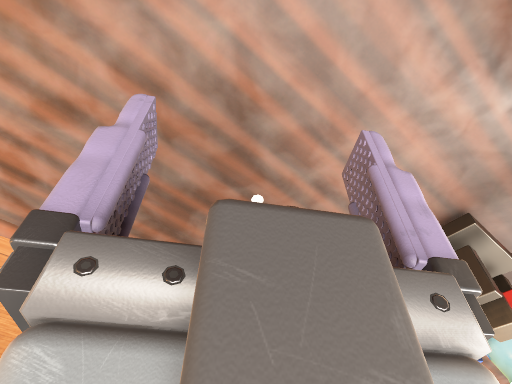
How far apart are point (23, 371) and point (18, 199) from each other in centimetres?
40.8

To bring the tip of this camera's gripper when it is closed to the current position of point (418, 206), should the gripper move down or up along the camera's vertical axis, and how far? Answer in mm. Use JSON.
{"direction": "down", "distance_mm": 31}

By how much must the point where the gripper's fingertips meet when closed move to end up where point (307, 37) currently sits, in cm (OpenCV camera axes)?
(4.0, -9.6, 9.8)

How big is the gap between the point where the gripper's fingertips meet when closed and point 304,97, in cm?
15.1

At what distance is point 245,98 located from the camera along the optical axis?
289mm

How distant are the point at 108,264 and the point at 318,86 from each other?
0.254m

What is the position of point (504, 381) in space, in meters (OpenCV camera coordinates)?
(0.601, 0.458, 0.778)

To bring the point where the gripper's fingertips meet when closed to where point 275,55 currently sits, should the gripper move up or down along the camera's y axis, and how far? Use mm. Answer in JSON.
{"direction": "up", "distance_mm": 86}

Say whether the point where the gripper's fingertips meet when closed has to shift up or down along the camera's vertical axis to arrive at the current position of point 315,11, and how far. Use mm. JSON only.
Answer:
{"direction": "up", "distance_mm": 109}

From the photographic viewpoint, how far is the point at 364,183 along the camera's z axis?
0.140 metres

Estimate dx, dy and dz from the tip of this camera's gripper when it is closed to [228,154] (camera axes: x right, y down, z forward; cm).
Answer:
(-2.9, -1.3, 17.5)

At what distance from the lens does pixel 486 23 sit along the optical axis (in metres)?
0.246

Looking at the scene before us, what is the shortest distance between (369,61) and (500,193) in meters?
0.235

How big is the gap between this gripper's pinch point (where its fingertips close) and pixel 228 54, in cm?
14.0

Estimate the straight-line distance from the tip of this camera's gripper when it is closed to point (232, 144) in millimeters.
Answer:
170

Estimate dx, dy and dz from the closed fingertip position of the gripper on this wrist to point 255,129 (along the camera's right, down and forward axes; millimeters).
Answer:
(-1, -34, 155)

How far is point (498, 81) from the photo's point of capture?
27.6 centimetres

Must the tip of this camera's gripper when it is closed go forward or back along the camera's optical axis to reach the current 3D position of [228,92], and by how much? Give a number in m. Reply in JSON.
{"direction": "forward", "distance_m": 0.130}

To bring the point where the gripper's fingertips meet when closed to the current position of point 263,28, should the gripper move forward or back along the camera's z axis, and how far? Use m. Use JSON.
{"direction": "forward", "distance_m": 0.094}

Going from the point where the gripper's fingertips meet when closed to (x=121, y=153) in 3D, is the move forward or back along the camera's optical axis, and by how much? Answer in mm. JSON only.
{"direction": "back", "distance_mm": 47}
